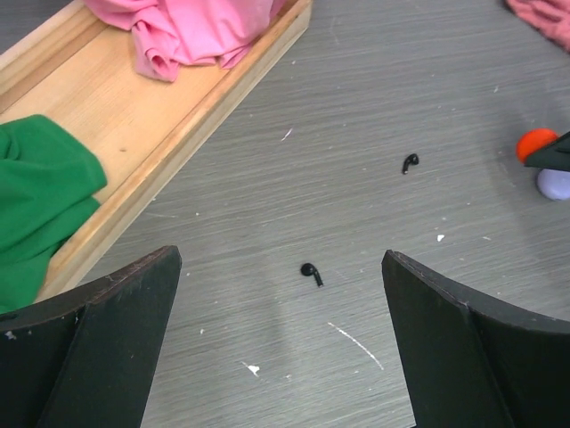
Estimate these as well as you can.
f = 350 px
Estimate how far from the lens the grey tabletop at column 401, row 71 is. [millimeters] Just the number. 525
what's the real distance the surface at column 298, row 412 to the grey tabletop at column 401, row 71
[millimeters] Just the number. 481
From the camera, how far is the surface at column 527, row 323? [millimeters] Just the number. 72
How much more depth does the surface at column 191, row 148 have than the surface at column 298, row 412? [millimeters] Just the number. 66
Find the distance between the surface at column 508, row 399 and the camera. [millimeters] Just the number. 69
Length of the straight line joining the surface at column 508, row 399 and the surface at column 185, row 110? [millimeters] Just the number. 464
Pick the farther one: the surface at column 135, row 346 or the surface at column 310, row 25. surface at column 310, row 25
